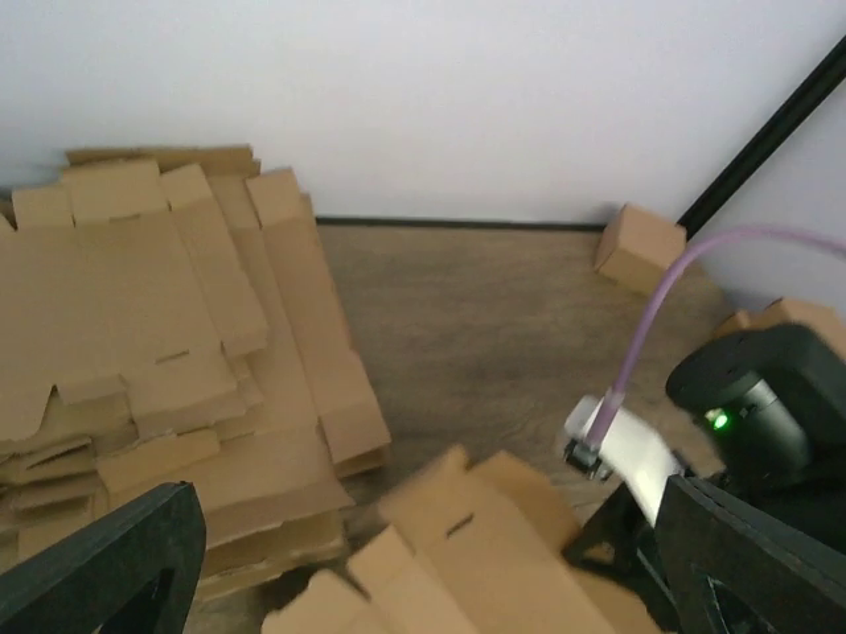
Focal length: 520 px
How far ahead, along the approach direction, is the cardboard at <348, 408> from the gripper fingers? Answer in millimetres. 353 mm.
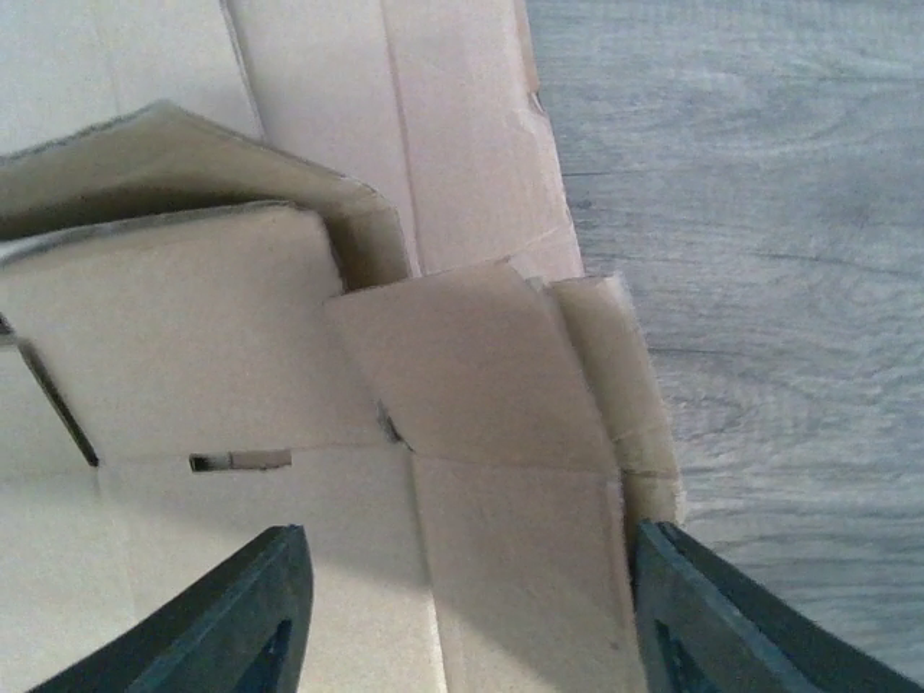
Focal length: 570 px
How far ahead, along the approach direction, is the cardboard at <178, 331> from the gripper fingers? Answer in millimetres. 73 mm.
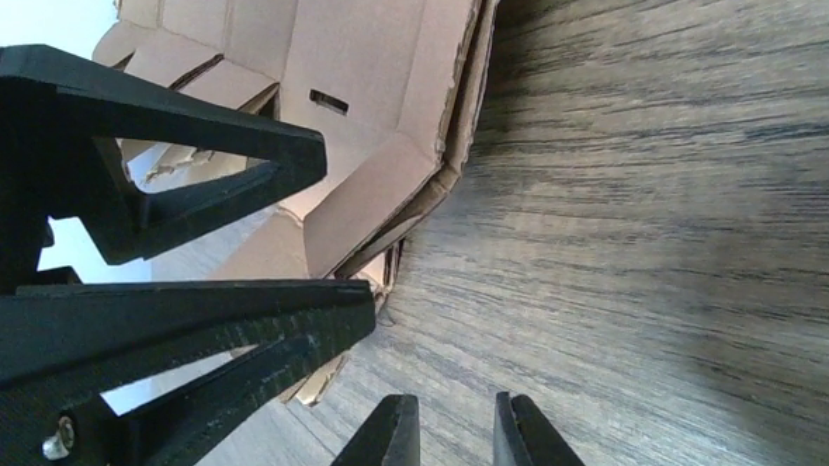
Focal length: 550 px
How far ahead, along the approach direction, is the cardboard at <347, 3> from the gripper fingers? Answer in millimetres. 142 mm.
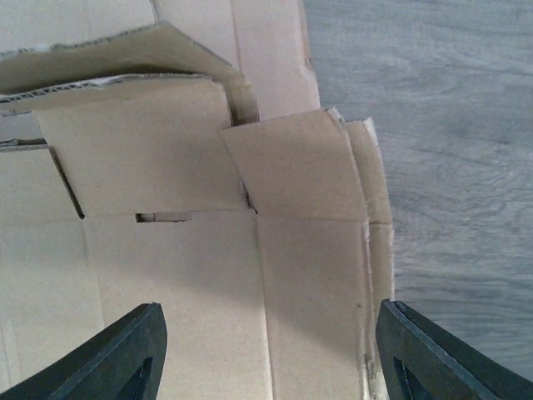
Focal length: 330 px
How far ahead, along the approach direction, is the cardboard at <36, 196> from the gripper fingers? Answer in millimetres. 83 mm.
